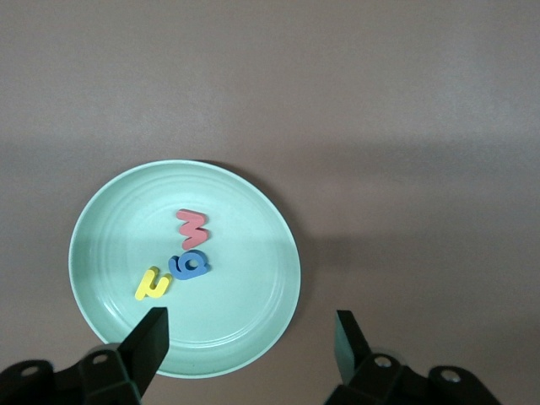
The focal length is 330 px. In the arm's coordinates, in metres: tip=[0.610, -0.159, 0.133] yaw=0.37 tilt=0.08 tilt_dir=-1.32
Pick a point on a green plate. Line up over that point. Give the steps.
Green plate: pixel (254, 252)
Spot straight below the gripper: (262, 250)
Gap right in the picture: about -0.008 m
Gap up in the picture: about -0.003 m
Picture right, in the arm's axes = (cos(yaw), sin(yaw)) = (cos(0.37), sin(0.37)) = (0.932, 0.362)
Picture up, in the arm's axes = (-sin(yaw), cos(yaw)) = (-0.362, 0.932)
Move = gap right * picture right + gap up * picture up = -0.008 * (0.932, 0.362) + (-0.003) * (-0.362, 0.932) = (-0.006, -0.006) m
New position = tip + move = (0.610, -0.159) + (-0.006, -0.006) = (0.604, -0.165) m
Length of the move = sqrt((-0.006)^2 + (-0.006)^2) = 0.008 m
Already lined up (within 0.02 m)? 0.008 < 0.02, so yes
